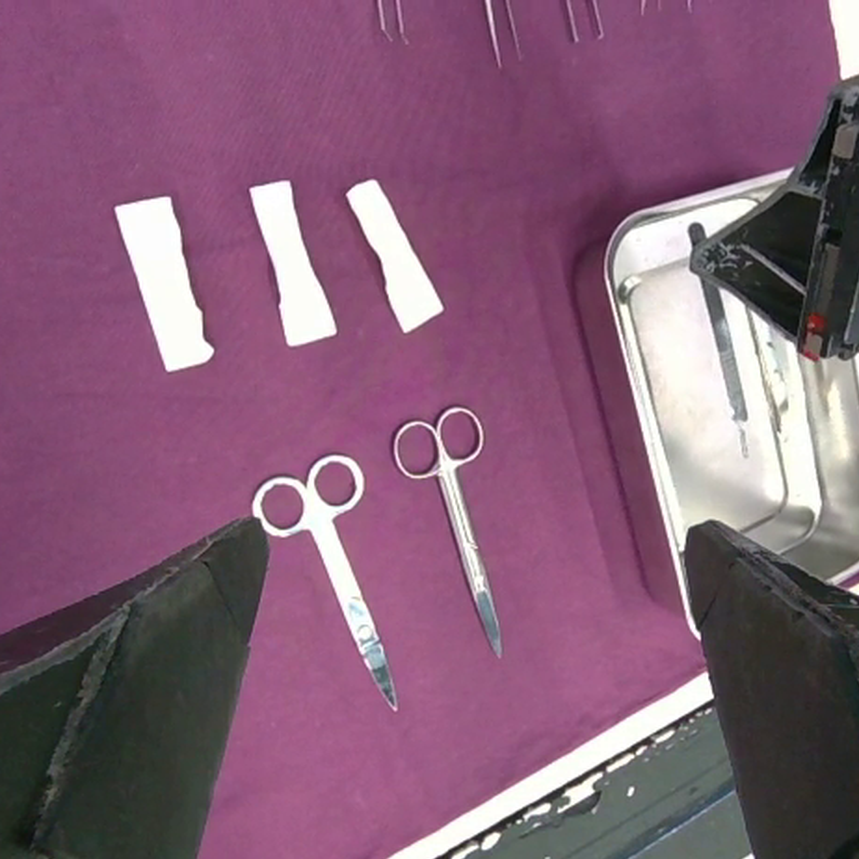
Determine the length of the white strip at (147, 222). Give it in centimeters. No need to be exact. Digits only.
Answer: 7
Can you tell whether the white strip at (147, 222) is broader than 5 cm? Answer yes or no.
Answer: no
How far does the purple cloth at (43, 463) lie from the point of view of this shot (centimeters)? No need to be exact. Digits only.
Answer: 30
